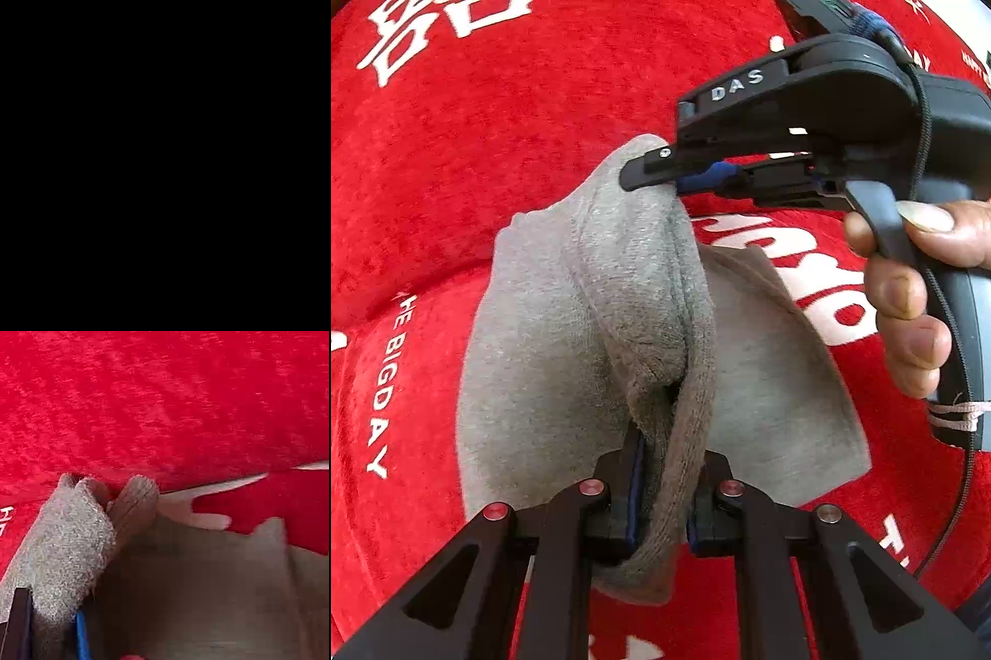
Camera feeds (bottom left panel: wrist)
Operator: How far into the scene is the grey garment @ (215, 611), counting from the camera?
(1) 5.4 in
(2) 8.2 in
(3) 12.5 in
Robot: 2
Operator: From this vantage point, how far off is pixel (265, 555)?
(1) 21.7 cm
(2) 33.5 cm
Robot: 1
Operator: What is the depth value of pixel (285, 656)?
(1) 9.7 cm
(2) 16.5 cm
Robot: 2
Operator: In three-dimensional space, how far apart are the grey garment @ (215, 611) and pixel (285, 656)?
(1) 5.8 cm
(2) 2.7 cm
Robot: 1
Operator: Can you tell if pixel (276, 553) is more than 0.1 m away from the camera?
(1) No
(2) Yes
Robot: 2
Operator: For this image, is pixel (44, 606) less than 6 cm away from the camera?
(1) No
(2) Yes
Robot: 1
